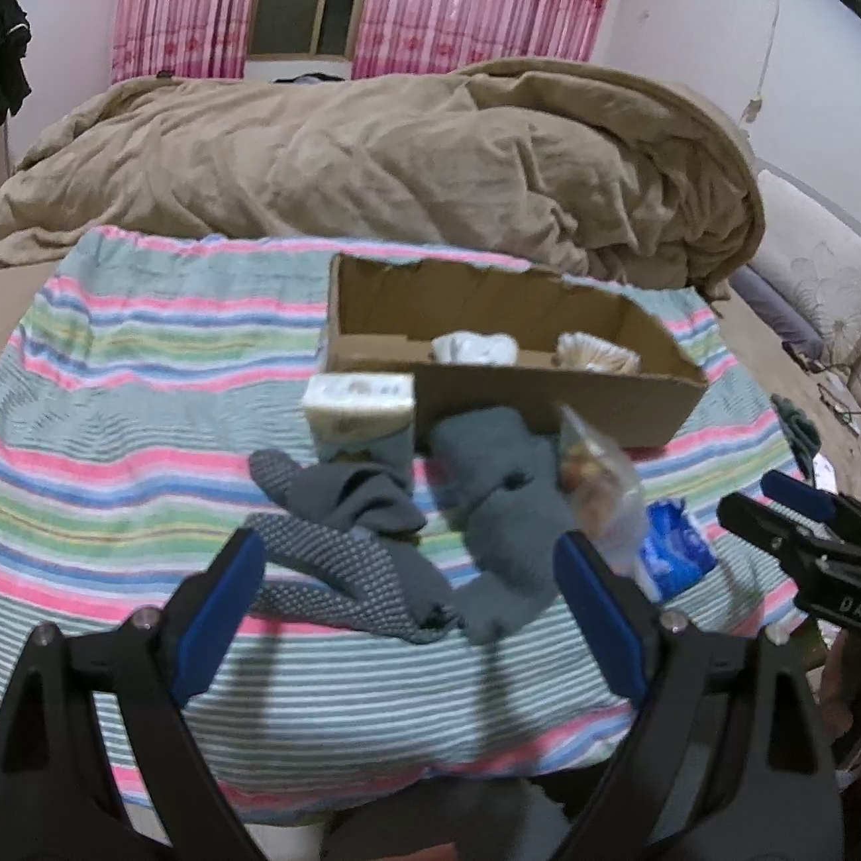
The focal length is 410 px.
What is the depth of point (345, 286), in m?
0.268
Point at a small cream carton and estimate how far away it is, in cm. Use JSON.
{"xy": [359, 408], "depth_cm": 16.0}
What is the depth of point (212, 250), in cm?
33.3
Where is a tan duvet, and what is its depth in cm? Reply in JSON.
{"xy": [376, 153], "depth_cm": 37.8}
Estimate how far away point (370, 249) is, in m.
0.376
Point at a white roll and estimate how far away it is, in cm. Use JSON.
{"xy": [473, 346], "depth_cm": 25.8}
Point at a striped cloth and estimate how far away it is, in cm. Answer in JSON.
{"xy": [111, 431], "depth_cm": 20.3}
